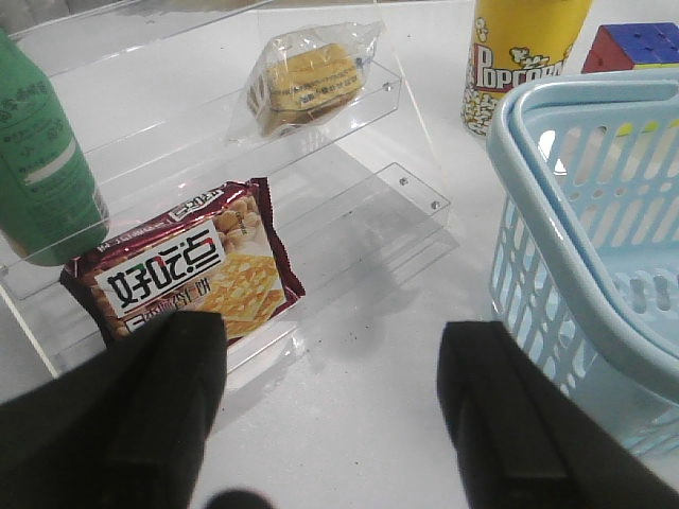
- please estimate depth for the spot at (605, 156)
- 0.387 m
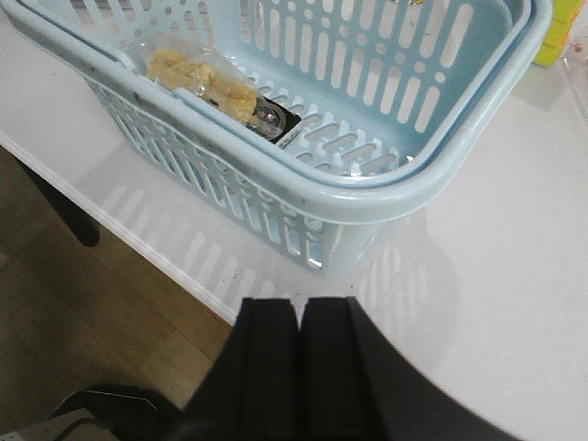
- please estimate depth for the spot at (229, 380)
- 0.082 m
